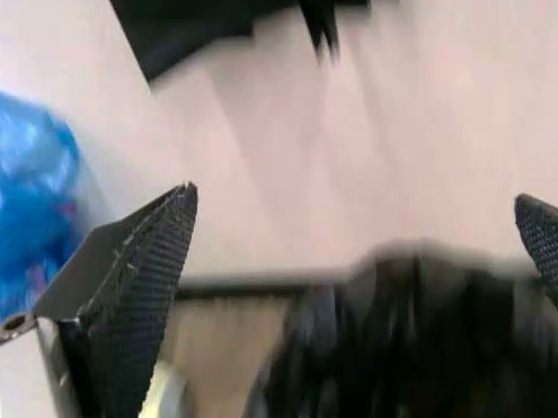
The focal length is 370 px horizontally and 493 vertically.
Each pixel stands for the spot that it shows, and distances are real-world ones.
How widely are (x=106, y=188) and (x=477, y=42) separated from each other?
624mm

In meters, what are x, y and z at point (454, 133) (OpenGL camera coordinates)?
(0.217, 0.070, -0.433)

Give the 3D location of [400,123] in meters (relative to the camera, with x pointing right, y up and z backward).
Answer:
(0.153, 0.081, -0.447)

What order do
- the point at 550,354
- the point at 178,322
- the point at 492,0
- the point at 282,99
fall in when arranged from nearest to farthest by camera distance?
the point at 550,354 → the point at 492,0 → the point at 282,99 → the point at 178,322

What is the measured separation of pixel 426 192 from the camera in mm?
494

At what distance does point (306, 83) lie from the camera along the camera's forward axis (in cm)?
45.4

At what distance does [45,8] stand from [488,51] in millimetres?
565

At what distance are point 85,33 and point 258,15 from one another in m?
0.264

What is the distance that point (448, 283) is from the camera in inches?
11.02

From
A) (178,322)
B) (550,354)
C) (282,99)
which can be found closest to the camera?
(550,354)

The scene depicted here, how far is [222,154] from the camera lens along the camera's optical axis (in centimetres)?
56.0

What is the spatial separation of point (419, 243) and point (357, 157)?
0.515ft

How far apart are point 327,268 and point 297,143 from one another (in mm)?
214

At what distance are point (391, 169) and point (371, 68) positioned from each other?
118mm

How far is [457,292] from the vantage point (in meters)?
0.278

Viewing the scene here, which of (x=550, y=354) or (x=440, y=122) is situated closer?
(x=550, y=354)

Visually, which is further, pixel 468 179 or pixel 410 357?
pixel 468 179

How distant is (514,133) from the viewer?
0.410 metres

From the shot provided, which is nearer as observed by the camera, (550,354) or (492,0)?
(550,354)

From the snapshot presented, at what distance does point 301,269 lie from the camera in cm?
67.0

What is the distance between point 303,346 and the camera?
1.024 ft

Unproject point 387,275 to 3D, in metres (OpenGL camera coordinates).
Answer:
(0.090, -0.041, -0.298)

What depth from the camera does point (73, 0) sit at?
49.1cm
